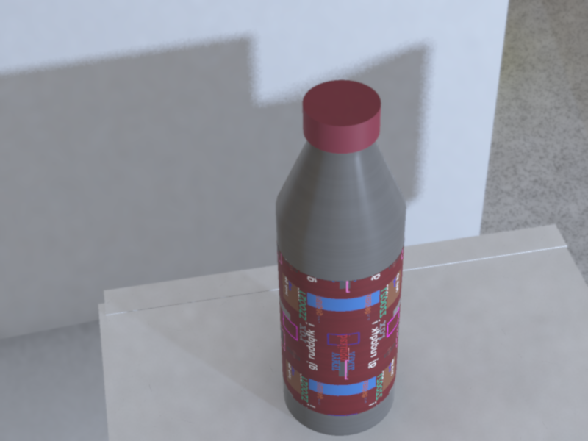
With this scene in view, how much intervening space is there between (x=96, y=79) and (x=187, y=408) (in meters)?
0.344

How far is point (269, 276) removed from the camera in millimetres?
595

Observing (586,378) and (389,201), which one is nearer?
(389,201)

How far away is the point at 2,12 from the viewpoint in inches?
29.45

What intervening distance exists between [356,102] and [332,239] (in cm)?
5.5

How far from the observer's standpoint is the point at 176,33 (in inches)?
31.20

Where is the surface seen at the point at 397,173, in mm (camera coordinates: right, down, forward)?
(88, -40, 937)

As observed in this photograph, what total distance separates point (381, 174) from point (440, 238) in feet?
1.893

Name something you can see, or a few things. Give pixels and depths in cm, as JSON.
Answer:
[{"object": "bottle", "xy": [340, 265], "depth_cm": 44.2}]

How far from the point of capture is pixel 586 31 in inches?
106.34

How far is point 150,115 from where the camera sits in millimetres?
833

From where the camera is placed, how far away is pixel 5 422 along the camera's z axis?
0.880 meters

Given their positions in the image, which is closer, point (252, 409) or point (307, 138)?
point (307, 138)

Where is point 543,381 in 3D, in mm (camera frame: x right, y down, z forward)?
(122, 79, 538)

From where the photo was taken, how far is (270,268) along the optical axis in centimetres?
60.0

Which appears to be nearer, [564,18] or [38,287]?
[38,287]

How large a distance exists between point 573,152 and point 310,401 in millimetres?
1953

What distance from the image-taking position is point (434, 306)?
0.577 meters
